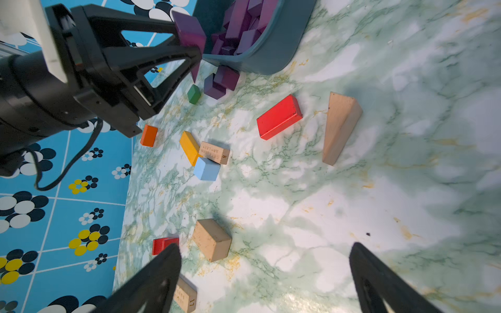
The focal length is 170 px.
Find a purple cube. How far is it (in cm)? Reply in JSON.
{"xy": [227, 77], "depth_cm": 29.4}
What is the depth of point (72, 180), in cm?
57.5
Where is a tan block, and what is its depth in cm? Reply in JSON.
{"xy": [211, 238], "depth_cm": 24.1}
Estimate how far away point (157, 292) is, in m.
0.076
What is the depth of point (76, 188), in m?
0.577
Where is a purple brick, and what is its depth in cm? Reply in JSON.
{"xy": [214, 90], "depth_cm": 31.6}
